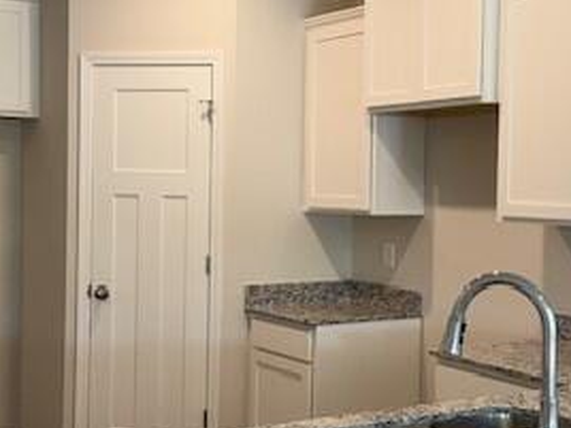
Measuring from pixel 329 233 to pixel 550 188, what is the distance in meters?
1.59

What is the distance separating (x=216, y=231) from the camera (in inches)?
165

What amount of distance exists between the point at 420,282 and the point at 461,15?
130 centimetres

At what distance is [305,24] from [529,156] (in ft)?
5.09

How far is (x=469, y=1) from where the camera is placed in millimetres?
3267

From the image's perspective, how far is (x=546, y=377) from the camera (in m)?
1.88

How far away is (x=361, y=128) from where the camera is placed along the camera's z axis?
158 inches

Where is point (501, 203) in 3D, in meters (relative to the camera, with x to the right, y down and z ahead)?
(0.74, -0.04, 3.23)

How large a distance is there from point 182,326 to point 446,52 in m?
1.74

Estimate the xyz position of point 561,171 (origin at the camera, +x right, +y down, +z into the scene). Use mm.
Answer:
(876, -136, 3005)

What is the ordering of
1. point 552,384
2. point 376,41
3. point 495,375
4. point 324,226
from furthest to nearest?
point 324,226
point 376,41
point 495,375
point 552,384

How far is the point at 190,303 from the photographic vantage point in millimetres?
4230

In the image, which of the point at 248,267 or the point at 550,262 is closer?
the point at 550,262

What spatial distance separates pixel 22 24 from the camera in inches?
182

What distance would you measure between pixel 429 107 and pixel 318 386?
1194 millimetres

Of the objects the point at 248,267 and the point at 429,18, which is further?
the point at 248,267

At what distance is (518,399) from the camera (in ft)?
8.01

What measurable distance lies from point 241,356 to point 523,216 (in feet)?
5.29

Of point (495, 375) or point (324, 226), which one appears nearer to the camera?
point (495, 375)

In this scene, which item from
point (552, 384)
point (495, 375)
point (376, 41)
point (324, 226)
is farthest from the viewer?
point (324, 226)

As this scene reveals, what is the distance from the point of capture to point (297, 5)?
4345mm

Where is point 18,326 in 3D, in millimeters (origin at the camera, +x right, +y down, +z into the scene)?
(-1418, 598, 4978)

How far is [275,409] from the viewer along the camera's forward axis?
4034mm
